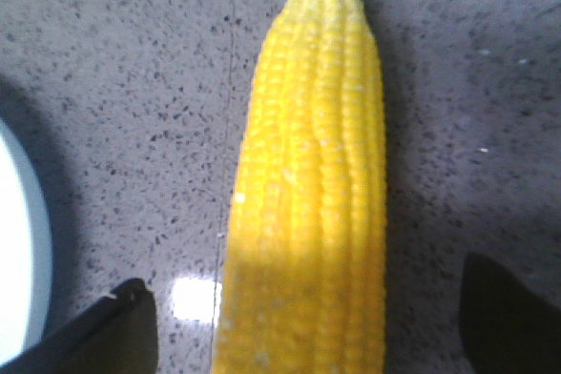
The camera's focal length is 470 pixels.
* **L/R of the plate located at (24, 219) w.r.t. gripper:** left
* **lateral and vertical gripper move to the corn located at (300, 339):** left: 0.1 inches; down: 0.5 inches
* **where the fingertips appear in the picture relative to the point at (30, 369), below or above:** above
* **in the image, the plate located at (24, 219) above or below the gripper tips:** above
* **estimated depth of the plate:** 7.1 inches
